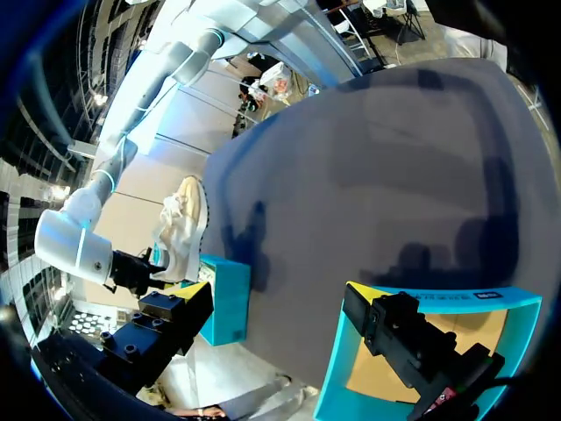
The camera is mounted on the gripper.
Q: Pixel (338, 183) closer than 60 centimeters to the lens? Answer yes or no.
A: yes
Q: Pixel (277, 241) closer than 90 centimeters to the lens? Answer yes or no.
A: yes
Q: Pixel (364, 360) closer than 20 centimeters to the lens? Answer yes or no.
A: no
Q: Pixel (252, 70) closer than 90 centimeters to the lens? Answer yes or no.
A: no
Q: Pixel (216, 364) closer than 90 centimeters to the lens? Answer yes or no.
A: no
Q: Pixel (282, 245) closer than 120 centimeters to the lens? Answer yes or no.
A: yes
